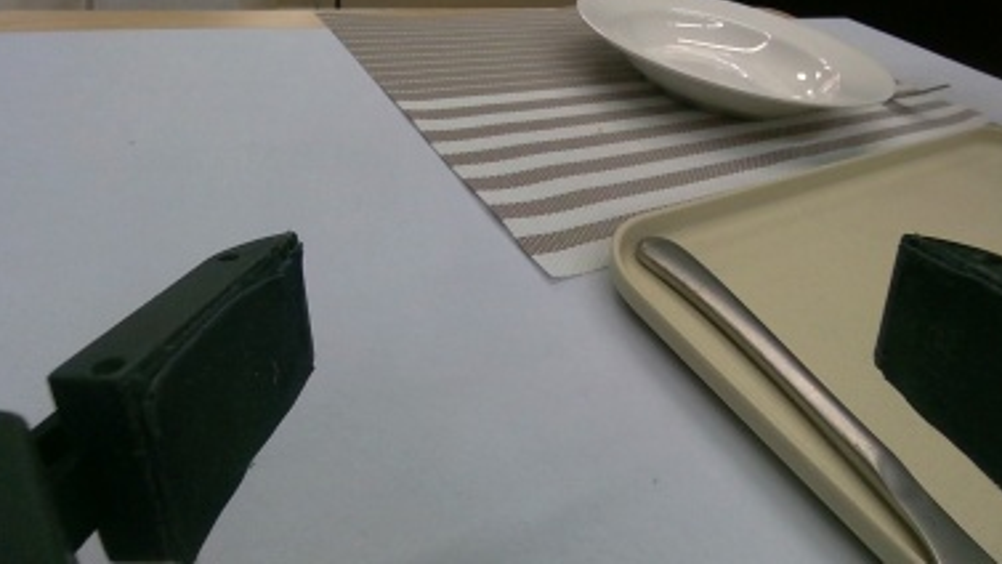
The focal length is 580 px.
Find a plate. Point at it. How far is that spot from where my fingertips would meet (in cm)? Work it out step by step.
Where the fingertips would meet: at (583, 277), depth ≈ 11.2 cm
Plate: at (724, 51), depth ≈ 44.5 cm
Forward = object depth - fingertip depth = 44.5 - 11.2 = 33.3 cm
Right of the fingertips ≈ 14.1 cm
Down from the fingertips ≈ -15.5 cm
Distance = √(forward² + right² + down²) = √(33.3² + 14.1² + (-15.5)²) = 39.3 cm
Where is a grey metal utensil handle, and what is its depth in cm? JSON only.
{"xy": [665, 259], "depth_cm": 21.6}
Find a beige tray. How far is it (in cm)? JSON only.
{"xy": [796, 238], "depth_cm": 25.6}
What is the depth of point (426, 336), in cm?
18.0
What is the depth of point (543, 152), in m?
0.285
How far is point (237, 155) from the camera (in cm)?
24.0
